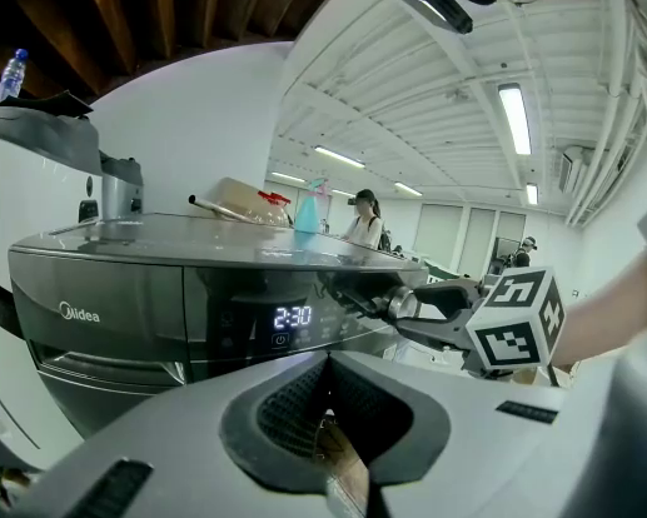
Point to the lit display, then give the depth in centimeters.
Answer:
(290, 314), 18.4 centimeters

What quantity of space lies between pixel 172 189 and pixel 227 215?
0.747 metres

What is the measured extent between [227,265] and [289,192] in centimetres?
734.6

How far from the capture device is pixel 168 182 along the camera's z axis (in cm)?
110.3

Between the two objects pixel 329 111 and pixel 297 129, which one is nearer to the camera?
pixel 329 111

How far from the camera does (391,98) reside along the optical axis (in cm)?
192.9

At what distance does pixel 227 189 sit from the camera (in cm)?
131.0

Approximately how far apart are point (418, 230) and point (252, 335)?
6.119 meters

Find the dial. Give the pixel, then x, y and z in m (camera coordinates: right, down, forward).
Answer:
(401, 304), at (0.114, 0.067, 0.261)

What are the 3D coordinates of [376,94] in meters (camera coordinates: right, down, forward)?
(0.660, -2.123, 1.929)

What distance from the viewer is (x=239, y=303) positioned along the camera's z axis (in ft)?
0.516

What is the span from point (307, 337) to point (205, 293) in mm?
113

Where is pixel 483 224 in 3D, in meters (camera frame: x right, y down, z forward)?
(4.566, -0.995, 4.377)

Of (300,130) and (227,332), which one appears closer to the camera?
(227,332)

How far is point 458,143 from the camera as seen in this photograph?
244.3 centimetres

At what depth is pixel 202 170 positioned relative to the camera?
1247mm

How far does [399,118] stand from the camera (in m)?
2.336

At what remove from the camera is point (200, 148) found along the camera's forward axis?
1.188 metres

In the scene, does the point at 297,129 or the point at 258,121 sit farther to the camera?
the point at 297,129
